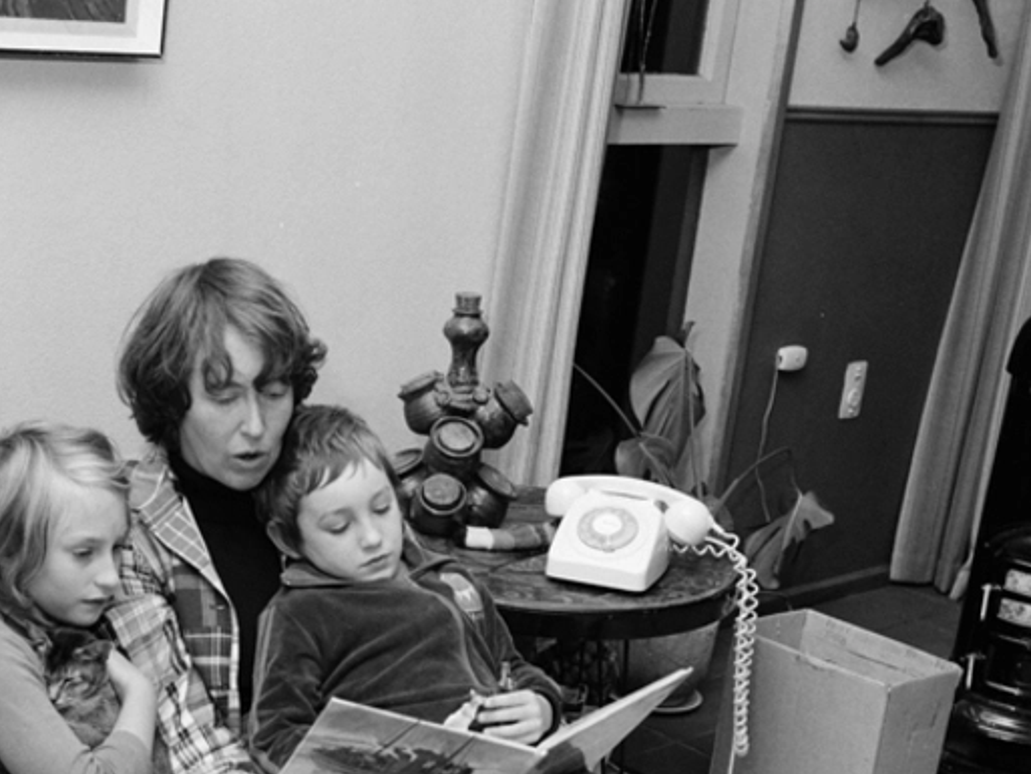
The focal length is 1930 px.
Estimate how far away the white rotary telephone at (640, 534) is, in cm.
249.4
